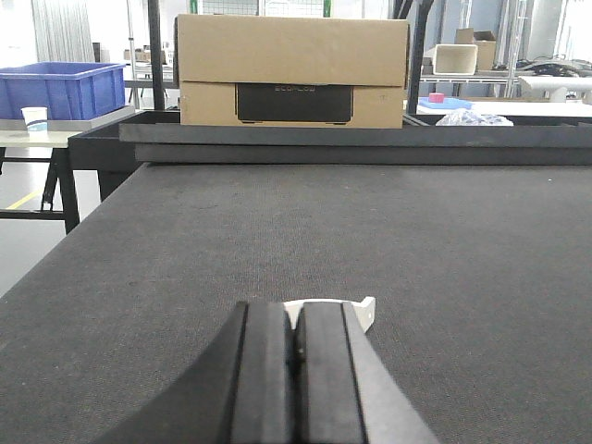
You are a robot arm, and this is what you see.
Determine the physical width of the cardboard box. (Unit: centimeters) Format: JSON
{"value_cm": 20.5}
how far the PVC pipe from the cardboard box
(Unit: centimeters) Format: JSON
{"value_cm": 62.0}
Tell me the actual length of the cardboard box. (Unit: centimeters) Format: JSON
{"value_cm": 45.7}
For this image, determine the depth of the white cup. (Unit: centimeters) Format: JSON
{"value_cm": 132.2}
What depth does the camera see the cardboard box at (centimeters)? Format: JSON
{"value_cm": 90.2}
Work out how far the white cup is from the blue bin. (Unit: centimeters) Format: JSON
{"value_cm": 12.8}
